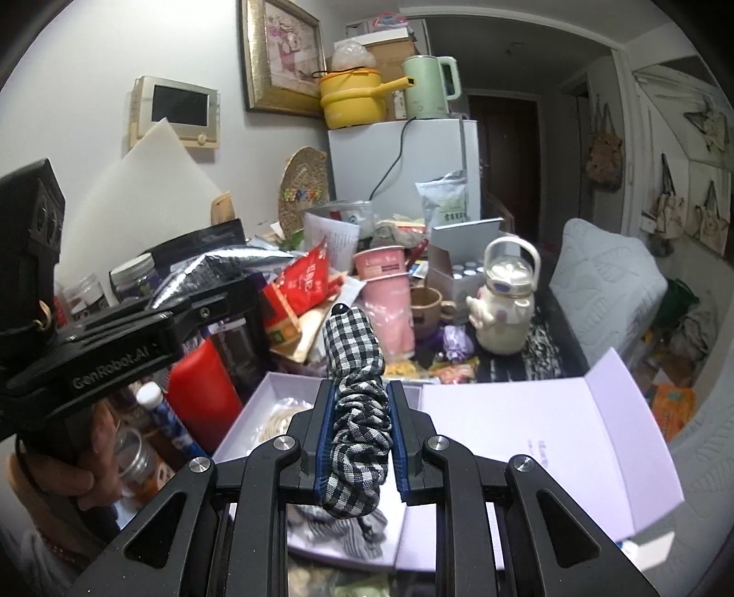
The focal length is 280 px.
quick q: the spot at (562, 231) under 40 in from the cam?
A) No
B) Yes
A) No

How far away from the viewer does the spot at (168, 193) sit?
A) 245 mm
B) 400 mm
B) 400 mm

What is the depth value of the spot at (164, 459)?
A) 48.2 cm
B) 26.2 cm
B) 26.2 cm

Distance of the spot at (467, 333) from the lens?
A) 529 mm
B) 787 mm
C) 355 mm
A) 529 mm

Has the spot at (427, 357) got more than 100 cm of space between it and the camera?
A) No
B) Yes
A) No

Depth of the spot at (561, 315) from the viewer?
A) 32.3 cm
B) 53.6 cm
B) 53.6 cm

